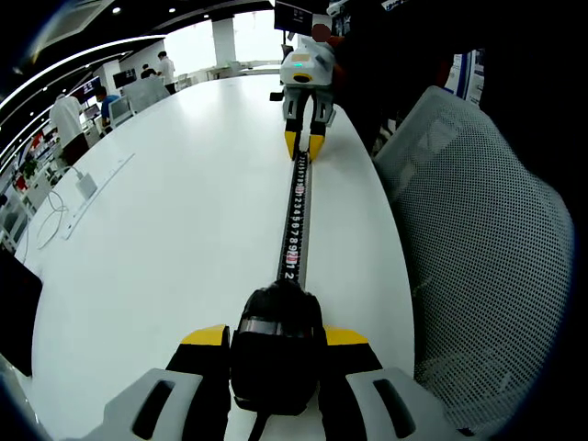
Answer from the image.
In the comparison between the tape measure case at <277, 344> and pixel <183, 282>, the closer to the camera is the tape measure case at <277, 344>.
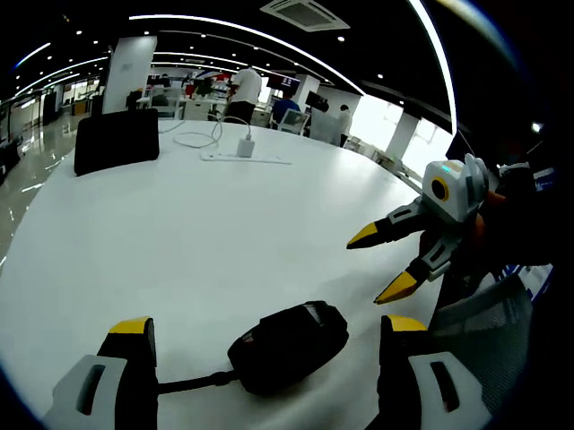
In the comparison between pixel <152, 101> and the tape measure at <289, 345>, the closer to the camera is the tape measure at <289, 345>.
